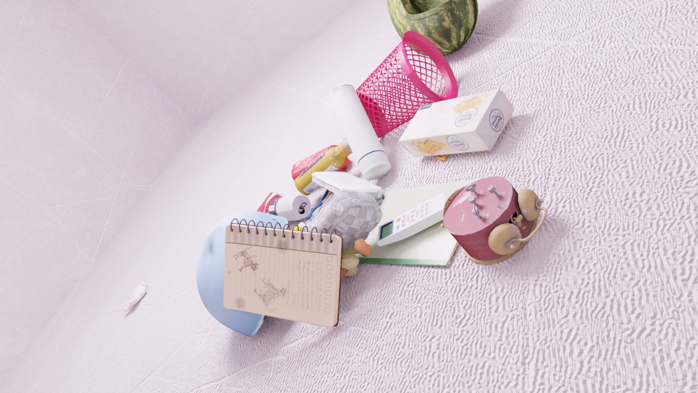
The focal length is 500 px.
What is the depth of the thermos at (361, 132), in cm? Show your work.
Edge pixels: (337, 86), (380, 178)
Physical span across the view ≈ 22.8 cm
Span in pixels = √((380 - 337)² + (178 - 86)²) = 102 px
Depth = focal length × physical span / span in pixels = 500 × 22.8 / 102 = 111.8 cm
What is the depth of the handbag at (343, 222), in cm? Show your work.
Edge pixels: (341, 190), (341, 277)
Physical span across the view ≈ 15.7 cm
Span in pixels = 277 - 190 = 87 px
Depth = focal length × physical span / span in pixels = 500 × 15.7 / 87 = 90.2 cm
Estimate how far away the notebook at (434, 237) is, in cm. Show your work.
Edge pixels: (361, 262), (472, 180)
Physical span across the view ≈ 24.8 cm
Span in pixels = √((472 - 361)² + (262 - 180)²) = 138 px
Depth = focal length × physical span / span in pixels = 500 × 24.8 / 138 = 89.9 cm
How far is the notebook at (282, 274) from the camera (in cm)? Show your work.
Edge pixels: (224, 274), (340, 274)
Physical span across the view ≈ 20.3 cm
Span in pixels = 340 - 224 = 116 px
Depth = focal length × physical span / span in pixels = 500 × 20.3 / 116 = 87.5 cm
